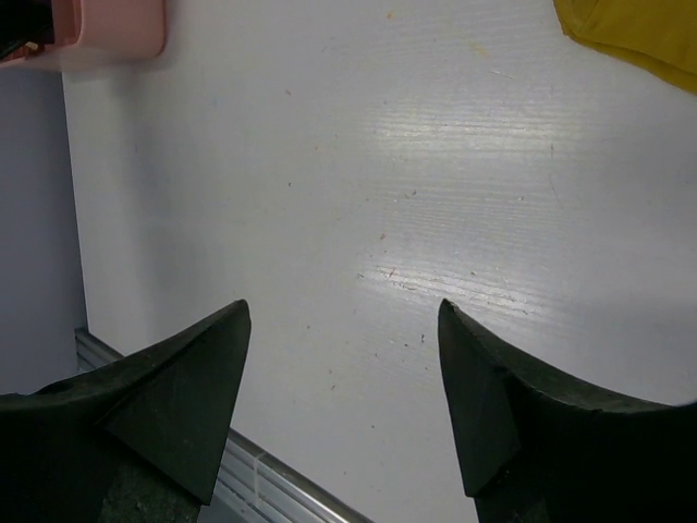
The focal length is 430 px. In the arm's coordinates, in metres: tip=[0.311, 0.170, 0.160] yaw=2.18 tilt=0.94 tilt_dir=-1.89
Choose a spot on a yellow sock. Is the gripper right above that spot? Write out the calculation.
Yellow sock: at (649, 33)
Where the gripper would land: (505, 258)
Error right in the picture ~ 0.065 m
Error up in the picture ~ 0.113 m
Picture right, in the arm's axes = (cos(yaw), sin(yaw)) = (cos(2.18), sin(2.18)) = (-0.572, 0.820)
Picture up, in the arm's axes = (-sin(yaw), cos(yaw)) = (-0.820, -0.572)
Move = error right * picture right + error up * picture up = 0.065 * (-0.572, 0.820) + 0.113 * (-0.820, -0.572) = (-0.130, -0.011) m
New position = tip + move = (0.311, 0.170) + (-0.130, -0.011) = (0.181, 0.159) m
Distance to move = sqrt((-0.130)**2 + (-0.011)**2) = 0.130 m
Lined up (within 0.02 m)? 0.130 >= 0.02, so no
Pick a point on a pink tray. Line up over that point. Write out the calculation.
Pink tray: at (98, 32)
Where the gripper would land: (505, 258)
Error right in the picture ~ -0.370 m
Error up in the picture ~ 0.188 m
Picture right, in the arm's axes = (cos(yaw), sin(yaw)) = (cos(2.18), sin(2.18)) = (-0.572, 0.820)
Picture up, in the arm's axes = (-sin(yaw), cos(yaw)) = (-0.820, -0.572)
Move = error right * picture right + error up * picture up = -0.370 * (-0.572, 0.820) + 0.188 * (-0.820, -0.572) = (0.057, -0.411) m
New position = tip + move = (0.311, 0.170) + (0.057, -0.411) = (0.368, -0.241) m
Distance to move = sqrt(0.057**2 + (-0.411)**2) = 0.415 m
Already lined up (within 0.02 m)? 0.415 >= 0.02, so no
